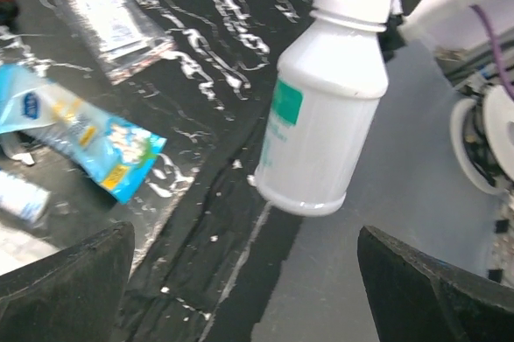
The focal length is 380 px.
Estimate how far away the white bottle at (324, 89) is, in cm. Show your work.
Real span ~ 4.1 cm
Opposite edges: (277, 80), (379, 101)
Span in pixels = sqrt((379 - 277)**2 + (101 - 80)**2) = 104 px
Distance = focal length * real span / span in pixels = 380 * 4.1 / 104 = 15.0 cm
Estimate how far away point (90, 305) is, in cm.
10.7
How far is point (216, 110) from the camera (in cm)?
46.8
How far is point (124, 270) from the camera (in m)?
0.14
